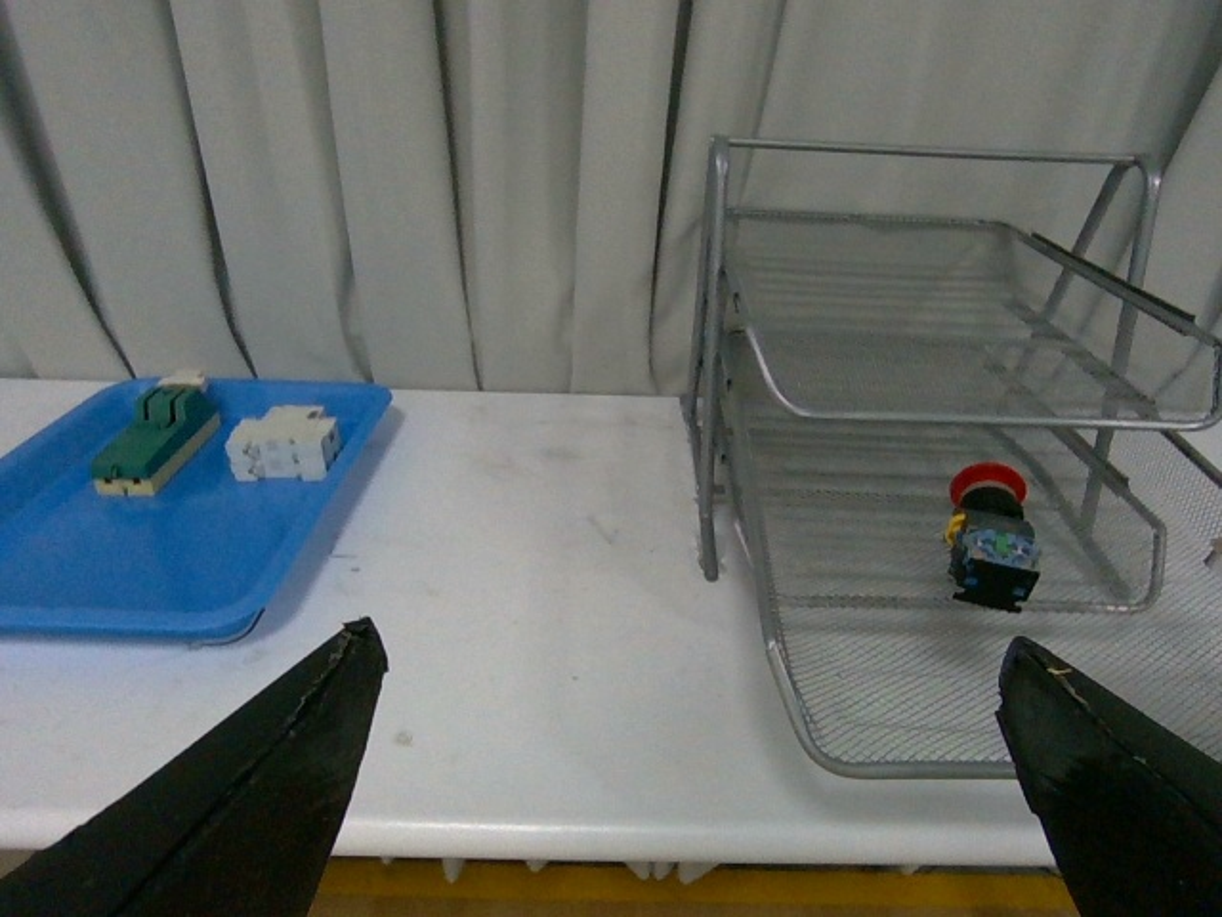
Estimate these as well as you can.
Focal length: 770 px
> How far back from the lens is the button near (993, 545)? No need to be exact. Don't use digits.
thirty-six centimetres
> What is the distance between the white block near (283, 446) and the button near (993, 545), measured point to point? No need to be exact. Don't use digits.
forty-nine centimetres
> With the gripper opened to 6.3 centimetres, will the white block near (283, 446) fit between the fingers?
no
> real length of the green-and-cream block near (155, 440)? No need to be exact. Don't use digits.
twelve centimetres
